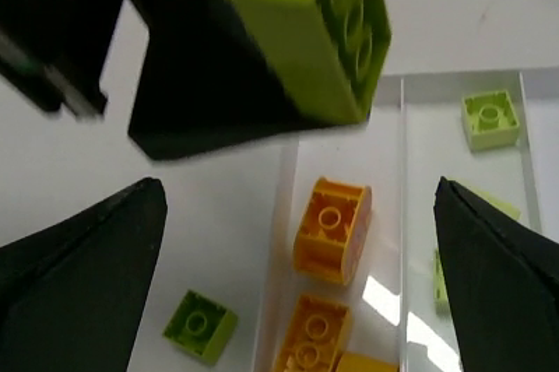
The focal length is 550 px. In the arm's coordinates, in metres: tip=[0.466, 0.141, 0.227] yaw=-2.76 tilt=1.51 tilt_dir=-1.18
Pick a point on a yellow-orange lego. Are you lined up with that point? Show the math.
Yellow-orange lego: at (316, 337)
Going straight down, the gripper lands at: (367, 361)
Error right in the picture: about -0.028 m
Error up in the picture: about 0.012 m
Picture right, in the arm's axes = (cos(yaw), sin(yaw)) = (cos(-2.76), sin(-2.76)) = (-0.928, -0.372)
Picture up, in the arm's axes = (-sin(yaw), cos(yaw)) = (0.372, -0.928)
Move = error right * picture right + error up * picture up = -0.028 * (-0.928, -0.372) + 0.012 * (0.372, -0.928) = (0.030, -0.001) m
Goal = tip + move = (0.466, 0.141) + (0.030, -0.001) = (0.496, 0.140) m
Distance to move = sqrt(0.030^2 + (-0.001)^2) = 0.030 m
Lined up (within 0.02 m)? 0.030 >= 0.02, so no
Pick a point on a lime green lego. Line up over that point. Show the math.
Lime green lego: at (310, 4)
Going straight down, the gripper lands at: (367, 361)
Error right in the picture: about 0.013 m, after correcting for the viewing angle (in raw pixels, the point is left of the landing spot)
Error up in the picture: about 0.011 m
Picture right, in the arm's axes = (cos(yaw), sin(yaw)) = (cos(-2.76), sin(-2.76)) = (-0.928, -0.372)
Picture up, in the arm's axes = (-sin(yaw), cos(yaw)) = (0.372, -0.928)
Move = error right * picture right + error up * picture up = 0.013 * (-0.928, -0.372) + 0.011 * (0.372, -0.928) = (-0.008, -0.015) m
Goal = tip + move = (0.466, 0.141) + (-0.008, -0.015) = (0.458, 0.126) m
Distance to move = sqrt((-0.008)^2 + (-0.015)^2) = 0.017 m
Lined up before the move (within 0.02 m)? 0.017 < 0.02, so yes
